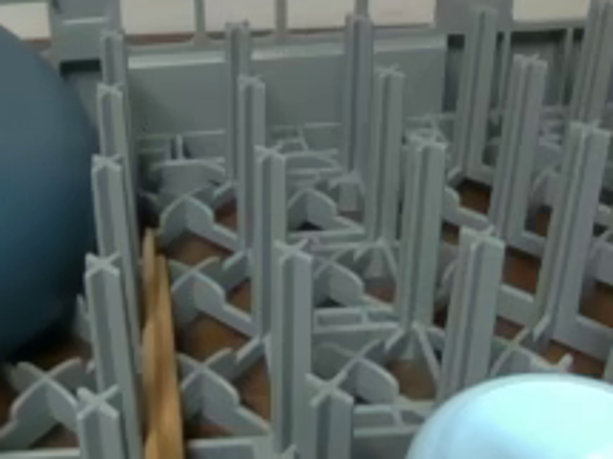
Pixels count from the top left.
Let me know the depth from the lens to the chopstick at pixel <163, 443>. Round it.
I'd say 0.28 meters.
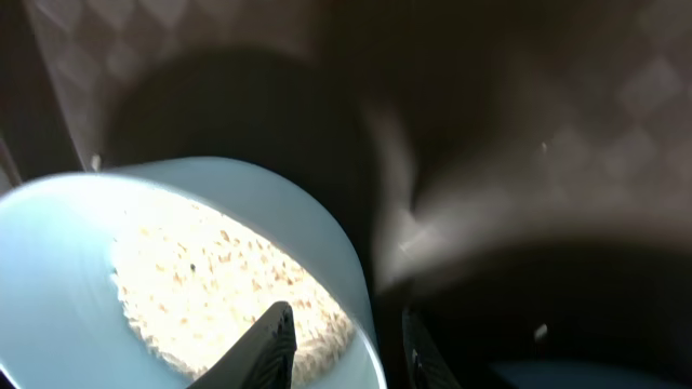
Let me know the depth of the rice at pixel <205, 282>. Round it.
I'd say 0.12 meters.
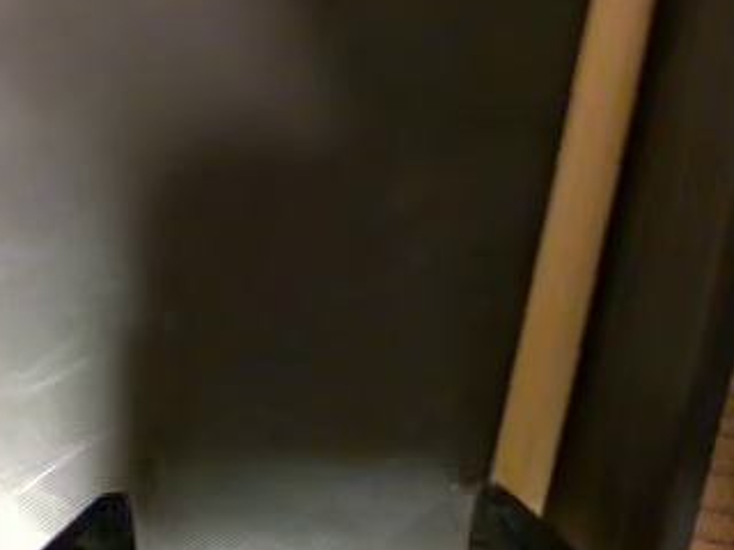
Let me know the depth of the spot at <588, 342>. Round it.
I'd say 0.10 meters.
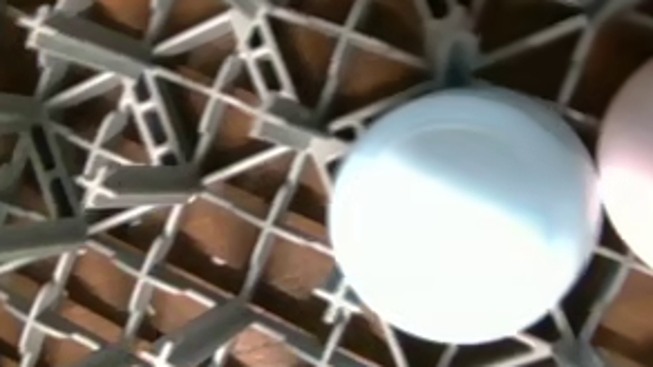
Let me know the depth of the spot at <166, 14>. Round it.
I'd say 0.28 meters.
